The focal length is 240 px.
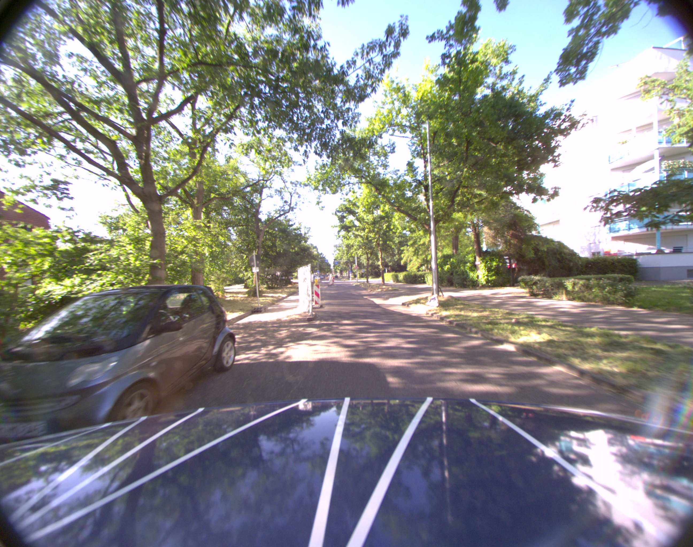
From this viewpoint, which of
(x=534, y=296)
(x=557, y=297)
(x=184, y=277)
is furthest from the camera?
(x=534, y=296)

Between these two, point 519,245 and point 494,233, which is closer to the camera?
point 519,245

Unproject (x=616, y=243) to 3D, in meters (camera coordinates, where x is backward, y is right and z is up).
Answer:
(-19.75, 21.79, 2.69)

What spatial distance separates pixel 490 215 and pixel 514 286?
304 inches

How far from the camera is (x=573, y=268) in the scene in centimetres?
1666

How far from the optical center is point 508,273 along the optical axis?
1708 centimetres

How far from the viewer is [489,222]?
51.2 ft

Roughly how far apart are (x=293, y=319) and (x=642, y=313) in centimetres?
1184

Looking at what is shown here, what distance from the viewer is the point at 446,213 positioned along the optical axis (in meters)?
10.5

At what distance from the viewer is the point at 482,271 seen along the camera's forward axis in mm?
17371

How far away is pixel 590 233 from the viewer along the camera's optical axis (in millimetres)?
21733

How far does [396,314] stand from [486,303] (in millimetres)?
4750

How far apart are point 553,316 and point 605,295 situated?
277 centimetres

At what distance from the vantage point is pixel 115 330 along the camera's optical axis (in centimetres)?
371

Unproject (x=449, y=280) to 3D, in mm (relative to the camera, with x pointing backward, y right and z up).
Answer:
(-21298, 8894, -324)

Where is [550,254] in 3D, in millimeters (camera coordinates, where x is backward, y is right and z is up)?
(-16451, 13701, 1489)

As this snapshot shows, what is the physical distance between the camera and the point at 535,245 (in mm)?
16573

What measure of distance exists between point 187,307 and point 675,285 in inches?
924

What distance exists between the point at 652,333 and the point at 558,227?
26.8 metres

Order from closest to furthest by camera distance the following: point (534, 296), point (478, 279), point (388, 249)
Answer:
point (534, 296), point (478, 279), point (388, 249)

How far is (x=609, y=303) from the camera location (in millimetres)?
9063

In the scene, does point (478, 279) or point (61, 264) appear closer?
point (61, 264)

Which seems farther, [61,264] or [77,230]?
[77,230]
